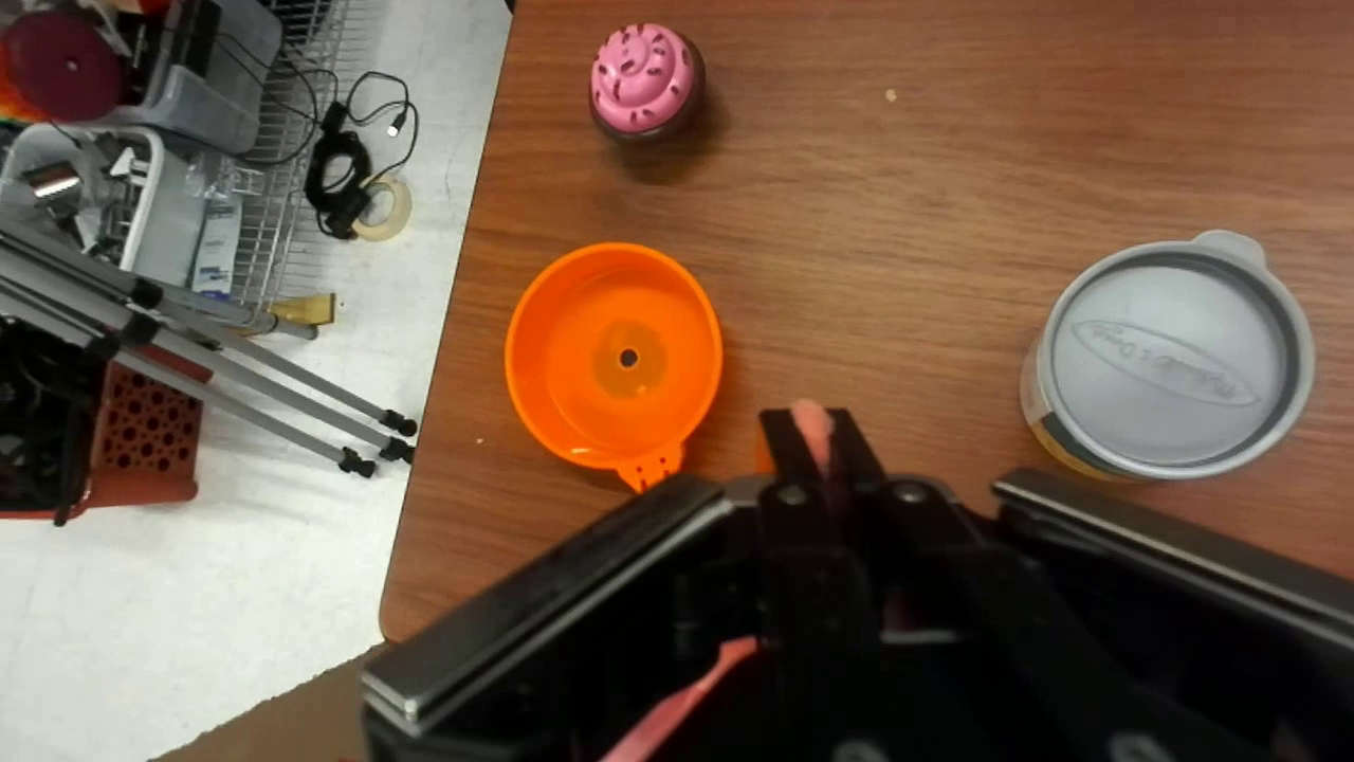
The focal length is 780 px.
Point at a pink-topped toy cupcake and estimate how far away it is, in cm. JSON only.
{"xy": [646, 91], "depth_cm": 30.1}
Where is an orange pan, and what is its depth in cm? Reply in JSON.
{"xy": [614, 356], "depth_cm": 32.7}
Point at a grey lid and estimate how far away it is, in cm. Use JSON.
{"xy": [1177, 340], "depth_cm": 22.2}
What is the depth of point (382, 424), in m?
1.229
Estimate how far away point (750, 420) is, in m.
0.315
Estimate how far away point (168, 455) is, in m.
1.298
